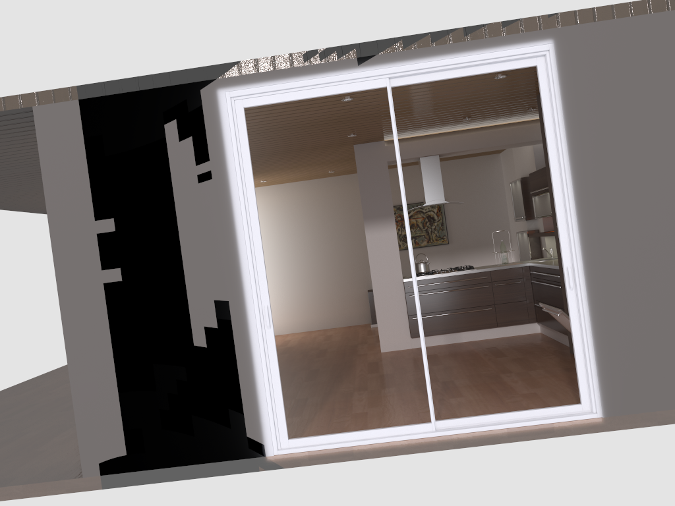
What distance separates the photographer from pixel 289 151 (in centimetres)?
736

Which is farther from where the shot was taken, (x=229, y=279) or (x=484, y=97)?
(x=484, y=97)

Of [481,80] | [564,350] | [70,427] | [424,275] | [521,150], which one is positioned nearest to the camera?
[481,80]

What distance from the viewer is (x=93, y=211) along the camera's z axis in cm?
419

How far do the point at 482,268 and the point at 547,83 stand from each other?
3715 mm

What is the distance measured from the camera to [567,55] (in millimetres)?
4007

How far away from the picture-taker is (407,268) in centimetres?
1044

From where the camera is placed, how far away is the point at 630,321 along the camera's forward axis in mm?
4008

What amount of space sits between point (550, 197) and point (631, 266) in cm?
217

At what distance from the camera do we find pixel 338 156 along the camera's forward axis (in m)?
8.29

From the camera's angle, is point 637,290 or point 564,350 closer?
point 637,290

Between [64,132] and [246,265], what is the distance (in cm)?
163

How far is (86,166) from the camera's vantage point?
419 centimetres

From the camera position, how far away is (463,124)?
23.3ft

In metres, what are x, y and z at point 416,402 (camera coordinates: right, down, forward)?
(0.67, 1.28, 5.00)

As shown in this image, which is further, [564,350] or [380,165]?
[380,165]

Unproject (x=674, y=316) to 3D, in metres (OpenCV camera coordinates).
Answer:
(2.30, 0.43, 3.99)

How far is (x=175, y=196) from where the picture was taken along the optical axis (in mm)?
4157

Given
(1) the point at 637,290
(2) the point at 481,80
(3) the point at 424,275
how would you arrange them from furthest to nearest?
(3) the point at 424,275
(2) the point at 481,80
(1) the point at 637,290

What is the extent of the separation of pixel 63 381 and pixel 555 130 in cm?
765

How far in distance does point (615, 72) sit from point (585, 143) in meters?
0.52

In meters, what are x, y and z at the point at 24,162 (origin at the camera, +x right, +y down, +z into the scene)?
(-3.21, -0.93, 5.98)

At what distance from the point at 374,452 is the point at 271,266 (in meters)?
6.72
